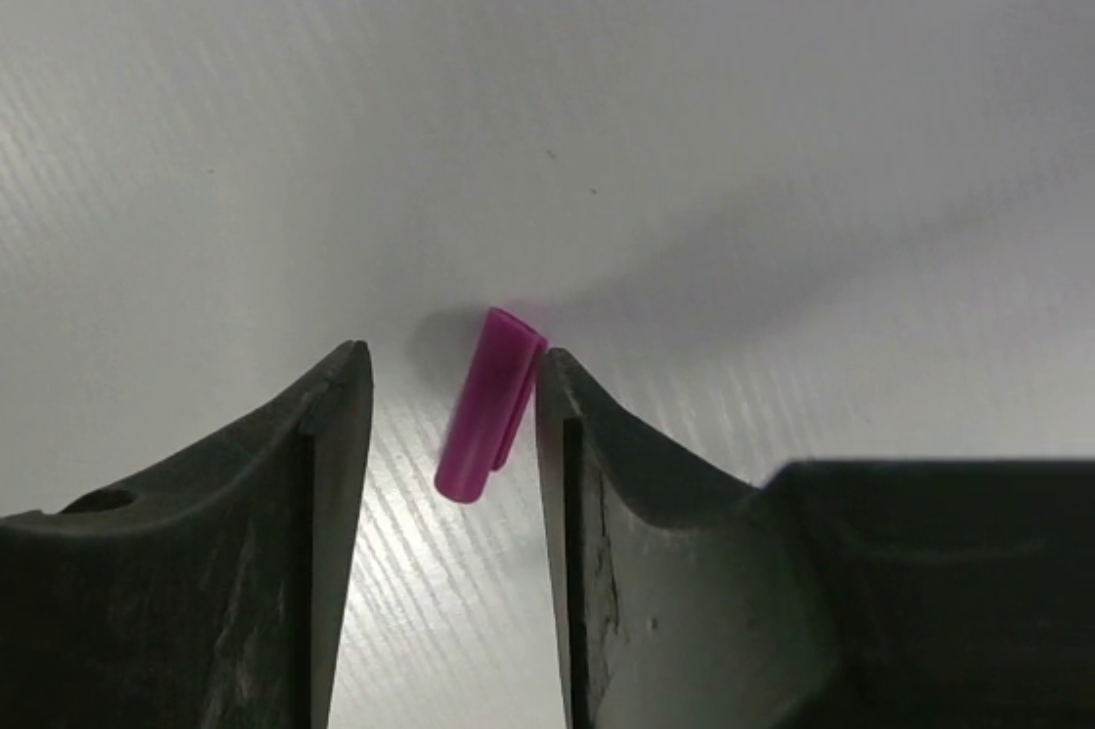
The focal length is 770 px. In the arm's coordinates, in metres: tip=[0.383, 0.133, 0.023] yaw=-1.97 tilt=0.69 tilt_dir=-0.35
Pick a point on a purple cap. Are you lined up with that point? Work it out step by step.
Purple cap: at (511, 344)
Where the gripper would land, going straight down: (470, 343)
Gap right in the image ≈ 0.009 m
Gap up in the image ≈ 0.000 m
Image right, in the arm's axes = (cos(yaw), sin(yaw)) = (cos(-1.97), sin(-1.97)) = (-0.389, -0.921)
Image up, in the arm's axes = (-sin(yaw), cos(yaw)) = (0.921, -0.389)
Move = gap right * image right + gap up * image up = 0.009 * (-0.389, -0.921) + 0.000 * (0.921, -0.389) = (-0.004, -0.008) m
Target = tip + move = (0.383, 0.133) + (-0.004, -0.008) = (0.379, 0.125) m
Distance to move = sqrt((-0.004)^2 + (-0.008)^2) = 0.009 m
Lined up (within 0.02 m)? 0.009 < 0.02, so yes
